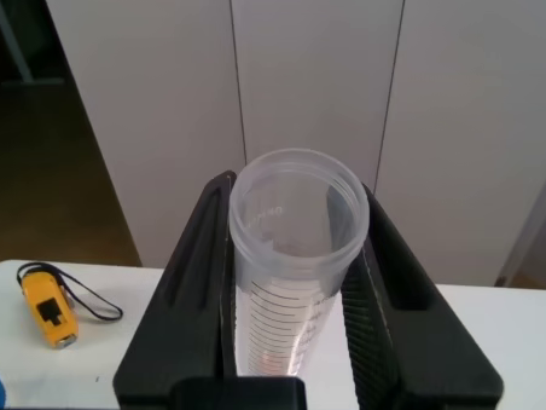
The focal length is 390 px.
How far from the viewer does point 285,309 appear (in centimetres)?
10.1

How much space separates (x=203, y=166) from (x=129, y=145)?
22.7 cm

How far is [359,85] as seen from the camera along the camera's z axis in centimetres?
101.2

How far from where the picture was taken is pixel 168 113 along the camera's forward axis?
997 mm

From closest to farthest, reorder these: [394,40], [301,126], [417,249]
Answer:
[394,40] < [301,126] < [417,249]

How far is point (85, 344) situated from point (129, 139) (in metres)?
0.73

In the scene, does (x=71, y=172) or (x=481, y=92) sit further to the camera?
(x=71, y=172)

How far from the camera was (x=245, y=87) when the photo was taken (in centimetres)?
104.7

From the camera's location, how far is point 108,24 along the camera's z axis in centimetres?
81.6

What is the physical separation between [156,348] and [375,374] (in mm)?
43

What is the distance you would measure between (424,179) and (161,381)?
3.521 ft

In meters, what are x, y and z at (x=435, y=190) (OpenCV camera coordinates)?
(0.416, -0.038, 1.037)

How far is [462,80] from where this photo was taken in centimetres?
86.0

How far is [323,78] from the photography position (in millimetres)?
1010

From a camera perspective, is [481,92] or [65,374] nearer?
[65,374]

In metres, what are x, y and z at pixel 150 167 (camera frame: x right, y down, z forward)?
(-0.342, -0.104, 1.063)

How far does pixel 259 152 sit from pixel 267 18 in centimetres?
38.4

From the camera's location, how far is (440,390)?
2.58 inches

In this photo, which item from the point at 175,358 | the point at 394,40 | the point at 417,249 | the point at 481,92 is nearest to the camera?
the point at 175,358

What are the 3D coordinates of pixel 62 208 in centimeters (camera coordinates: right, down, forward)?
(-96.8, 1.6, 172.1)

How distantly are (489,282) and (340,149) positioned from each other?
52.0cm

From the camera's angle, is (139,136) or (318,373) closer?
(318,373)

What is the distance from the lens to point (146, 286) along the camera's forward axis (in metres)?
0.41
